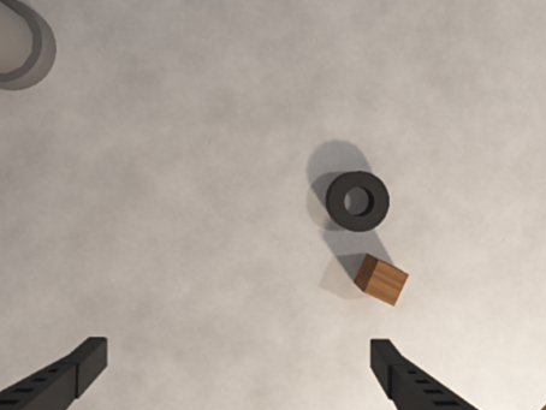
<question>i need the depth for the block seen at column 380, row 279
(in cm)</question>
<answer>35.8 cm</answer>
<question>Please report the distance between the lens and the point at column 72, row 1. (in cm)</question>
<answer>35.1 cm</answer>
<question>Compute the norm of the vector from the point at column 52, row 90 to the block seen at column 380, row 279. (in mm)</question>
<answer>394 mm</answer>
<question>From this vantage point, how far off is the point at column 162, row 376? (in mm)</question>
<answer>387 mm</answer>
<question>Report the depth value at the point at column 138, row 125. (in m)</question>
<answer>0.366 m</answer>
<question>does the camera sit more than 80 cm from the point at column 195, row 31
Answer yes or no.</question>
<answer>no</answer>
